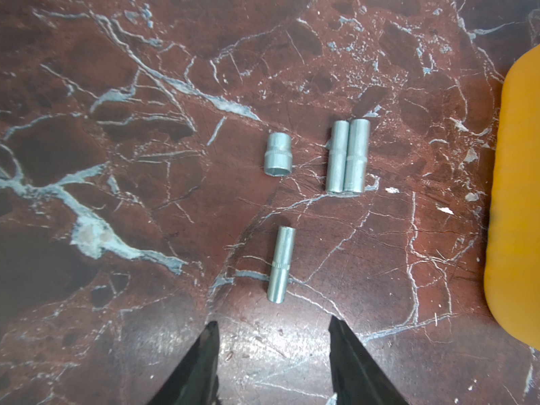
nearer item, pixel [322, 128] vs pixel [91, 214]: pixel [91, 214]
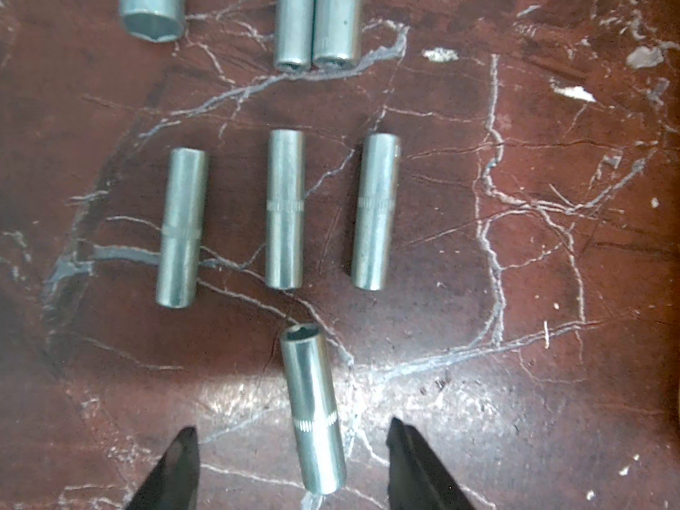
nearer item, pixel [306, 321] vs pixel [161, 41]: pixel [161, 41]
